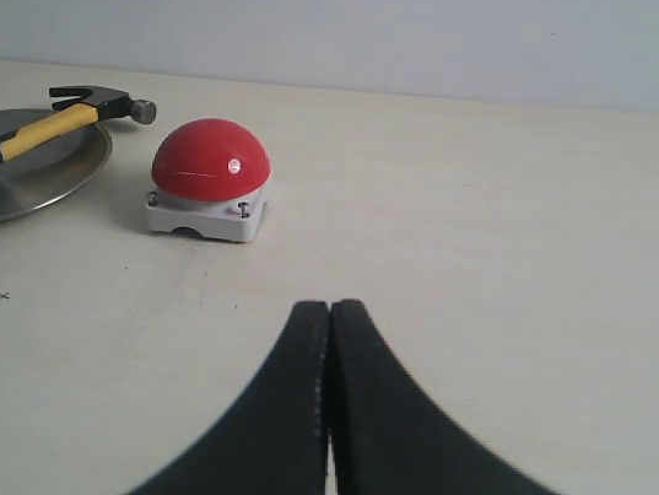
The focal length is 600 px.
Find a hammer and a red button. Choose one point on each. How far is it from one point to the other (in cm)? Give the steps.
Hammer: pixel (95, 102), depth ≈ 58.3 cm
Red button: pixel (209, 160), depth ≈ 44.9 cm
Gap across the image ≈ 14.7 cm
Depth gap = 58.3 − 44.9 = 13.4 cm
Total distance = √(gap across the image² + depth gap²) = √(14.7² + 13.4²) = 19.9 cm
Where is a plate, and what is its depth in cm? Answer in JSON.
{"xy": [46, 175], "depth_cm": 54.2}
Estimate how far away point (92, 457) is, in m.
0.311
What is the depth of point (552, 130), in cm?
63.1
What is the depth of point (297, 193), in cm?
52.4
